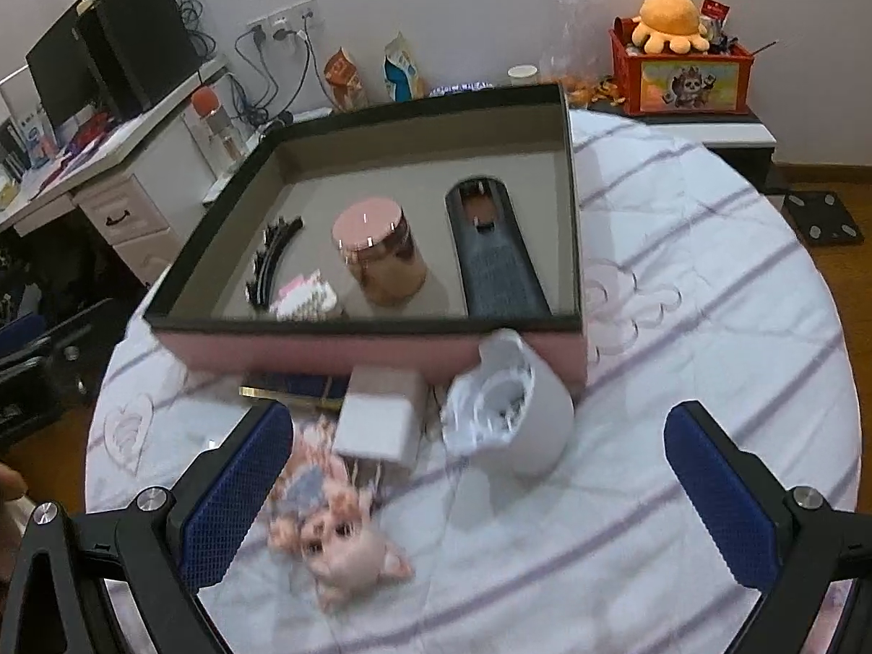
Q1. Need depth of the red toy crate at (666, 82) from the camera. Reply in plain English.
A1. The red toy crate at (666, 82) appears at a camera distance of 89.1 centimetres.

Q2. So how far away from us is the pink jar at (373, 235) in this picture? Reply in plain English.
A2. Measured from the camera, the pink jar at (373, 235) is 24.5 centimetres away.

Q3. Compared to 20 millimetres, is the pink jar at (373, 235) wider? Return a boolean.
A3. True

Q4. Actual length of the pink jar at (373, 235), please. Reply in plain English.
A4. In real life, the pink jar at (373, 235) is about 6.8 centimetres long.

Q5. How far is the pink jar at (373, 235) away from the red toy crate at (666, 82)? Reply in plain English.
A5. The straight-line distance between the pink jar at (373, 235) and the red toy crate at (666, 82) is 92.0 centimetres.

